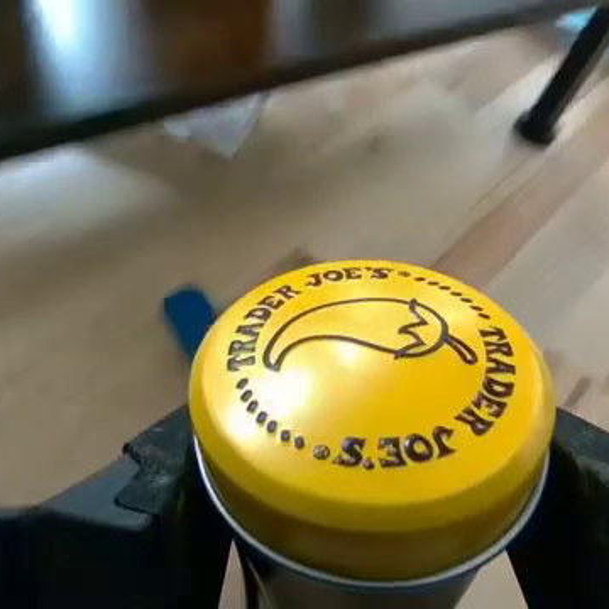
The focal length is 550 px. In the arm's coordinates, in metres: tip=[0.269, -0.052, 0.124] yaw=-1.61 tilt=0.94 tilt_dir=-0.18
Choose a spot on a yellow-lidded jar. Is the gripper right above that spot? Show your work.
Yellow-lidded jar: at (371, 406)
Spot straight below the gripper: (353, 404)
Error right in the picture ≈ -0.008 m (measured parallel to the ground, though from here the point appears right of the landing spot)
Error up in the picture ≈ -0.017 m
Picture right, in the arm's axes = (cos(yaw), sin(yaw)) = (cos(-1.61), sin(-1.61)) = (-0.039, -0.999)
Picture up, in the arm's axes = (-sin(yaw), cos(yaw)) = (0.999, -0.039)
Move = error right × picture right + error up × picture up = -0.008 × (-0.039, -0.999) + (-0.017) × (0.999, -0.039) = (-0.017, 0.009) m
New position = tip + move = (0.269, -0.052) + (-0.017, 0.009) = (0.252, -0.043) m
Distance to move = √((-0.017)² + 0.009²) = 0.019 m
Lined up (within 0.02 m)? 0.019 < 0.02, so yes
